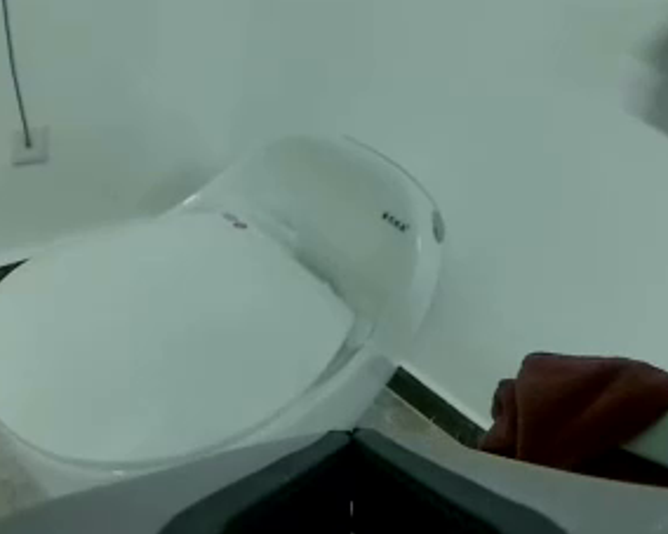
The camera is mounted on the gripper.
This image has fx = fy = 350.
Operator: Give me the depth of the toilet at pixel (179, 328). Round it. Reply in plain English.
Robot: The toilet at pixel (179, 328) has a depth from the camera of 38 cm.
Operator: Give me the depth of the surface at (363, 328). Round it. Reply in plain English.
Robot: The surface at (363, 328) has a depth from the camera of 47 cm.
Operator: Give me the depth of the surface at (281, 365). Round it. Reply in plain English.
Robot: The surface at (281, 365) has a depth from the camera of 39 cm.
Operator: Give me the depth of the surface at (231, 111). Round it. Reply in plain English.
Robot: The surface at (231, 111) has a depth from the camera of 108 cm.
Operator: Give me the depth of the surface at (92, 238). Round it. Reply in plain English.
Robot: The surface at (92, 238) has a depth from the camera of 44 cm.
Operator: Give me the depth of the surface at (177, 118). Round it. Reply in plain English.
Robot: The surface at (177, 118) has a depth from the camera of 95 cm.
